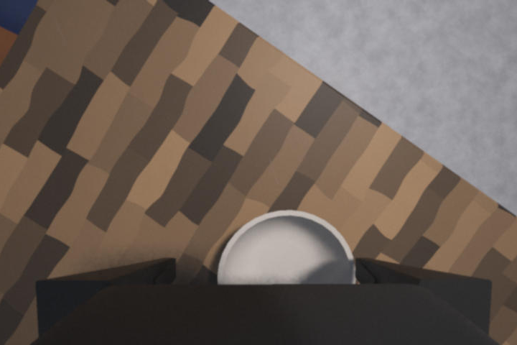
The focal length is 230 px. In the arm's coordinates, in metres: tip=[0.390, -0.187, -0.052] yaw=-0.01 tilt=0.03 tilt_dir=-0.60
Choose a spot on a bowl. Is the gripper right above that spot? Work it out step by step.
Bowl: pixel (287, 252)
Where the gripper would land: (265, 248)
Error right in the image ≈ 0.015 m
Error up in the image ≈ -0.004 m
Image right, in the arm's axes = (cos(yaw), sin(yaw)) = (cos(-0.01), sin(-0.01)) = (1.000, -0.010)
Image up, in the arm's axes = (-sin(yaw), cos(yaw)) = (0.010, 1.000)
Move = error right * image right + error up * image up = 0.015 * (1.000, -0.010) + (-0.004) * (0.010, 1.000) = (0.015, -0.004) m
Target = tip + move = (0.390, -0.187) + (0.015, -0.004) = (0.405, -0.191) m
Distance to move = sqrt(0.015^2 + (-0.004)^2) = 0.016 m
Lined up (within 0.02 m)? 0.016 < 0.02, so yes
